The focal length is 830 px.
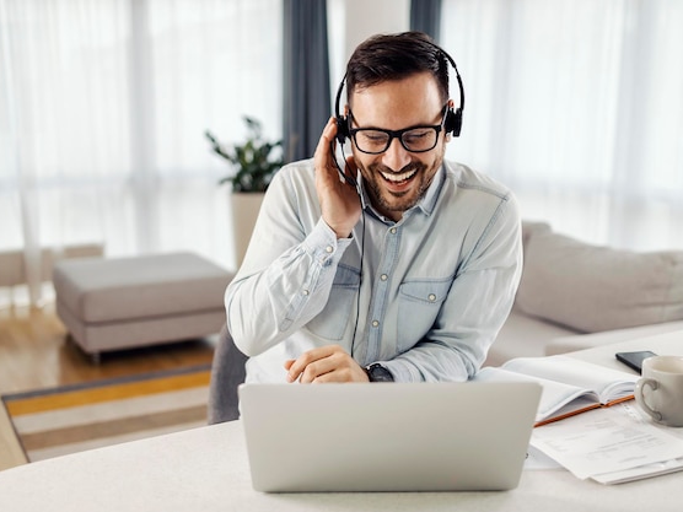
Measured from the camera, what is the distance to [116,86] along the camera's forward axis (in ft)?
17.2

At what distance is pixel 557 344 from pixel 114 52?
11.8ft

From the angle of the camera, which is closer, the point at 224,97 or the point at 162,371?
the point at 162,371

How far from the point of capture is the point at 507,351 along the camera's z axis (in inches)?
117

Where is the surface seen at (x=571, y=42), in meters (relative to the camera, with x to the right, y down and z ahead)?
(1.35, -1.25, 4.87)

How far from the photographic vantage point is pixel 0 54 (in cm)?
481

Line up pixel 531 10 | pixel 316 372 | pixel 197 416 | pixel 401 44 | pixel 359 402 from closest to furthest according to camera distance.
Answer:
1. pixel 359 402
2. pixel 316 372
3. pixel 401 44
4. pixel 197 416
5. pixel 531 10

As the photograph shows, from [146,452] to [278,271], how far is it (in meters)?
0.47

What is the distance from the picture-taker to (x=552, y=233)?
3.53 m

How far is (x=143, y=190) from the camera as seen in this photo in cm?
547

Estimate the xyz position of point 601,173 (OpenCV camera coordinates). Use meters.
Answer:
(1.48, -0.47, 4.74)

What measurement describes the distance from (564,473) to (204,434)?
0.54 metres

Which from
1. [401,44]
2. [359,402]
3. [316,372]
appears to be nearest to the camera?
[359,402]

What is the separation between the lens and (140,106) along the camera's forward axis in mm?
5350

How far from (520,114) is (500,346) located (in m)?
2.70

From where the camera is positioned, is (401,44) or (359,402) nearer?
(359,402)

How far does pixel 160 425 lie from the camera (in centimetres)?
322

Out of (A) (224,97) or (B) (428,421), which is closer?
(B) (428,421)

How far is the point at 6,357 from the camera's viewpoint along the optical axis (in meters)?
4.02

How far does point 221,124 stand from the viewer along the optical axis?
222 inches

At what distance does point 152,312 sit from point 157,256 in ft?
2.31

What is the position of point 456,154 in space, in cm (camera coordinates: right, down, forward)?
(82, -73, 592)

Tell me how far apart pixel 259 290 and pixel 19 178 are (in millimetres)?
3883
